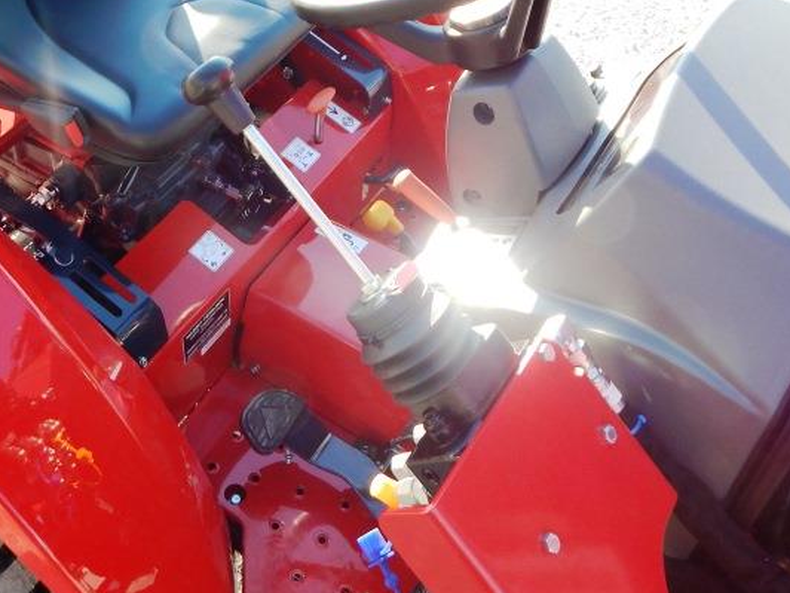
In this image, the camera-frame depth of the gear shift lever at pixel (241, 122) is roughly 5 feet.
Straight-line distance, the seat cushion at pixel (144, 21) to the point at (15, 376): 2 feet.
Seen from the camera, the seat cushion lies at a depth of 6 feet.
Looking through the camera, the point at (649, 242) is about 4 feet away.
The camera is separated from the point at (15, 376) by 5 feet.
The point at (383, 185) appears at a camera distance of 7 feet.
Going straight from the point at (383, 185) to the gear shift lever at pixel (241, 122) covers 2 feet.
